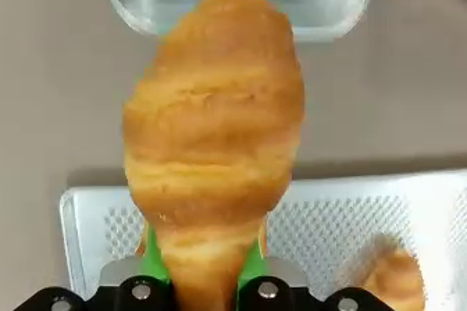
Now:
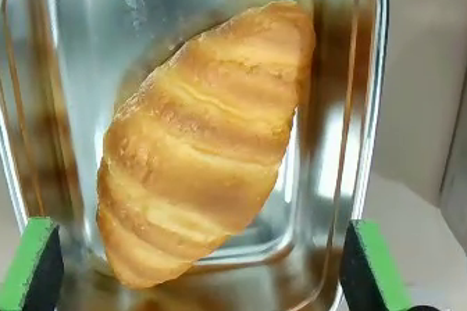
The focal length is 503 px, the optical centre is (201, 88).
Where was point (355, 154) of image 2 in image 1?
out of view
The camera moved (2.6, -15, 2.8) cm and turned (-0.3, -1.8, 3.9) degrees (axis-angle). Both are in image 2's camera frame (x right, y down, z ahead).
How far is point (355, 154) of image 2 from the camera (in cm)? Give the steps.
Match in image 1: out of view, so can't triangulate
Estimated depth ≈ 17.8 cm
